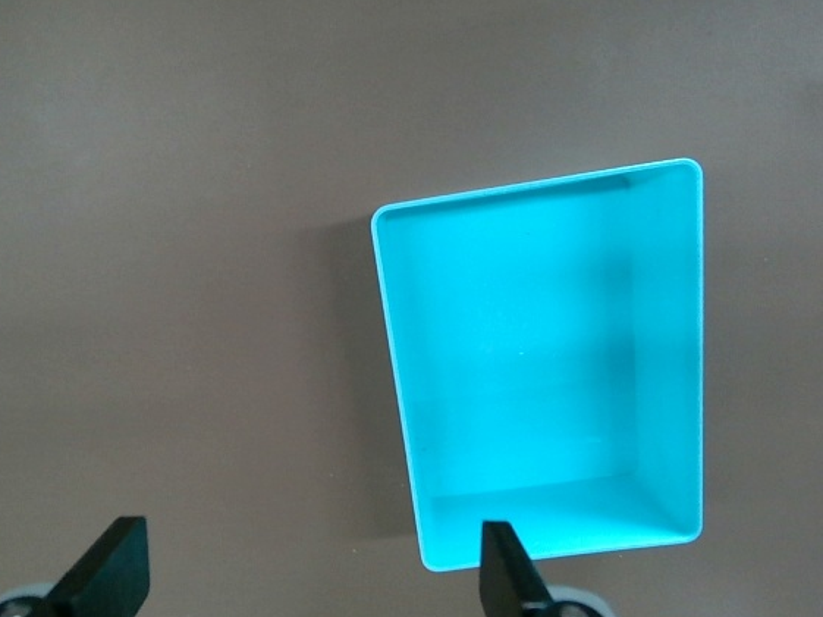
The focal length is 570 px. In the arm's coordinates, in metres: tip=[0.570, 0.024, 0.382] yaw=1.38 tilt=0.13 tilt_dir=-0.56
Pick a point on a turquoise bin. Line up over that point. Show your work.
Turquoise bin: pixel (544, 298)
Going straight down, the gripper lands at: (360, 294)
Error right in the image: about 0.173 m
Error up in the image: about -0.004 m
Image right, in the arm's axes = (cos(yaw), sin(yaw)) = (cos(1.38), sin(1.38)) = (0.190, 0.982)
Image up, in the arm's axes = (-sin(yaw), cos(yaw)) = (-0.982, 0.190)
Move = error right * image right + error up * image up = 0.173 * (0.190, 0.982) + (-0.004) * (-0.982, 0.190) = (0.037, 0.169) m
Goal = tip + move = (0.570, 0.024) + (0.037, 0.169) = (0.607, 0.193) m
Length of the move = sqrt(0.037^2 + 0.169^2) = 0.173 m
Lined up to begin with (within 0.02 m)? 0.173 >= 0.02, so no
